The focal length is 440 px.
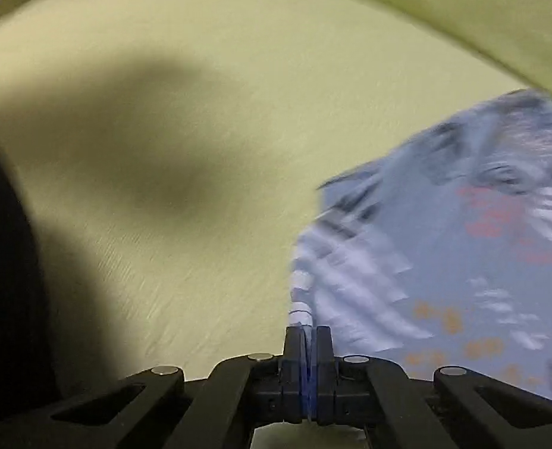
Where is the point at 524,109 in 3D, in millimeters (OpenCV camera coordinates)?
(235, -111, 365)

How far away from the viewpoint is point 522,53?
20.16 inches

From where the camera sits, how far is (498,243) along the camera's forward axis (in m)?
0.23

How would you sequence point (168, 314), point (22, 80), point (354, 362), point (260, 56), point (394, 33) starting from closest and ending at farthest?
point (354, 362)
point (168, 314)
point (22, 80)
point (260, 56)
point (394, 33)

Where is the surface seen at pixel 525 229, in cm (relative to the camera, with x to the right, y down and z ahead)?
(14.9, 0.2, 23.7)

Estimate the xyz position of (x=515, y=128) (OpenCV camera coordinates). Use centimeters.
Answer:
(19.8, -8.2, 32.6)

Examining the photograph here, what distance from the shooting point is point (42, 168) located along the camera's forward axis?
0.21 meters

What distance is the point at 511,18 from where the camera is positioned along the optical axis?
484 mm

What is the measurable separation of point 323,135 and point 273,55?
110 mm

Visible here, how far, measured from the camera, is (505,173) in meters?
0.27

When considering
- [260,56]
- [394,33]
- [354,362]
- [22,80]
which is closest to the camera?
[354,362]

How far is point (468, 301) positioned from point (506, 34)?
1.561 ft

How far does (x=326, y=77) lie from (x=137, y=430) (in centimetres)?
31.9

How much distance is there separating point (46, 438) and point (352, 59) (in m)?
0.38

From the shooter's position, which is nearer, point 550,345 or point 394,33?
point 550,345

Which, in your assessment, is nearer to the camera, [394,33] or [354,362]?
[354,362]

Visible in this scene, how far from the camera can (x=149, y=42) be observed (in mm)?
315

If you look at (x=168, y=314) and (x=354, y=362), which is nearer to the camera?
(x=354, y=362)

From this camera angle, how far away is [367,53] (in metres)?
0.40

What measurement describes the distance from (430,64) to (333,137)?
230mm

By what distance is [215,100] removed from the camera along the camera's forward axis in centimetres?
28.0

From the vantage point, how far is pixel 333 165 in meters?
0.26

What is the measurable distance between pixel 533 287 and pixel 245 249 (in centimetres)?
15.5
